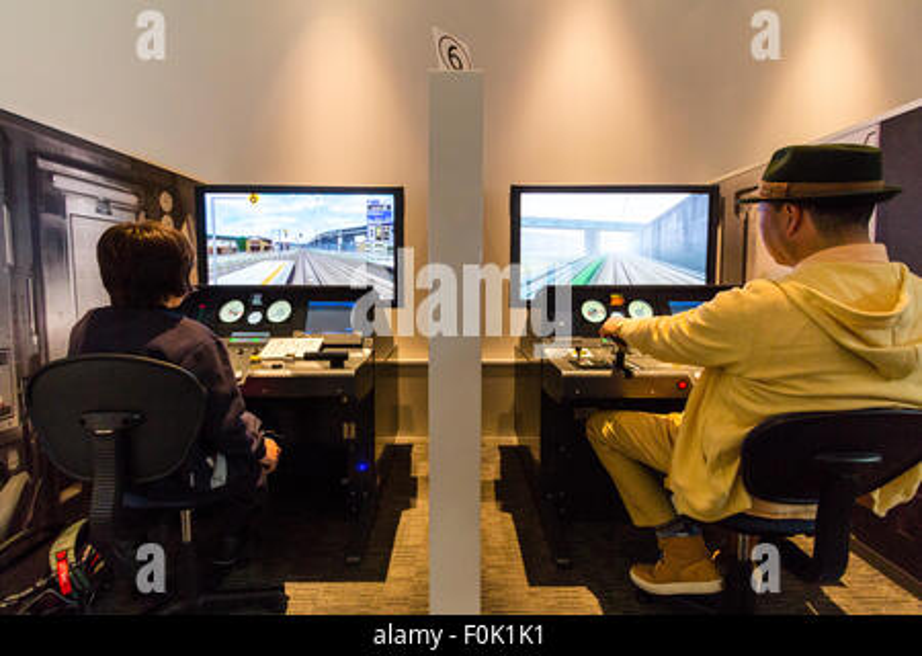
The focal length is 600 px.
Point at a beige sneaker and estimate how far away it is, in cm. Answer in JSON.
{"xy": [679, 568], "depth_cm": 169.0}
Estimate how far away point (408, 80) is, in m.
2.590
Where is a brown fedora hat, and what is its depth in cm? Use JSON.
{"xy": [824, 175], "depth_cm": 132.4}
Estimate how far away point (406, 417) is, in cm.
278.8
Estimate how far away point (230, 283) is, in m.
2.289
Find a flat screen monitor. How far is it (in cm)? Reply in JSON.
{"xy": [611, 236], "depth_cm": 231.9}
